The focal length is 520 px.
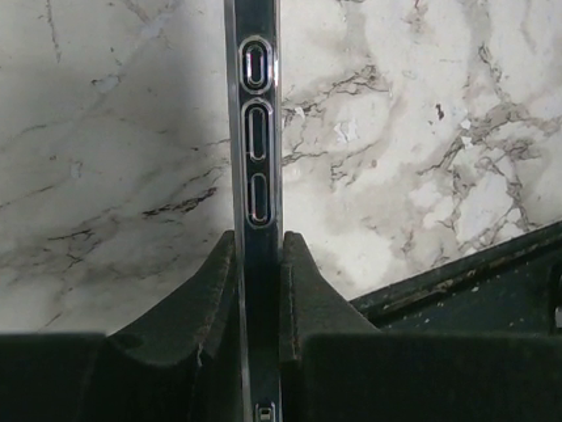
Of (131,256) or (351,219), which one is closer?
(131,256)

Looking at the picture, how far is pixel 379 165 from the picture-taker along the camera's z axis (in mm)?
256

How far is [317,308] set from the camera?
0.292ft

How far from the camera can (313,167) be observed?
232mm

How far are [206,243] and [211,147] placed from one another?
0.128 feet

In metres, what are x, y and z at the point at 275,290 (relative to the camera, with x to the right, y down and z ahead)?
(-0.001, 0.018, 0.117)

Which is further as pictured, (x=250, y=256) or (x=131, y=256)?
(x=131, y=256)

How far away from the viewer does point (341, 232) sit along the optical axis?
252 mm

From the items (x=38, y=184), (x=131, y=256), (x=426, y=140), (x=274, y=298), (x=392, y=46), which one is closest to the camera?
(x=274, y=298)

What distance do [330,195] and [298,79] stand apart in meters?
0.058

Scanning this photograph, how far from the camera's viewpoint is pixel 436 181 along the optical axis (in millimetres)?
286

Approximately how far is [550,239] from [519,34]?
164 mm

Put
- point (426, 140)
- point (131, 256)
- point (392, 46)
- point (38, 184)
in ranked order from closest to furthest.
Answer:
point (38, 184), point (131, 256), point (392, 46), point (426, 140)

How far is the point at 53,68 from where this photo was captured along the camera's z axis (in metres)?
0.160

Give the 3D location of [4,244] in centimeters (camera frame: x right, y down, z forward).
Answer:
(-8.8, 1.1, 16.6)

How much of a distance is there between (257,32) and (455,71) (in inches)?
8.14

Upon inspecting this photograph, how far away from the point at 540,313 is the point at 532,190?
109mm

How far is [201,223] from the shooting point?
0.674 ft

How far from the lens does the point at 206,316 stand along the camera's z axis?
8.6cm

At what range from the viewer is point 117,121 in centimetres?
17.6

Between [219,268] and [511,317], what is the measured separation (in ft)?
1.068

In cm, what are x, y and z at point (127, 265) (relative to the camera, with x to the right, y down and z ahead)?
(-5.7, 2.0, 19.2)

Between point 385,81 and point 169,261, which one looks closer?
point 169,261
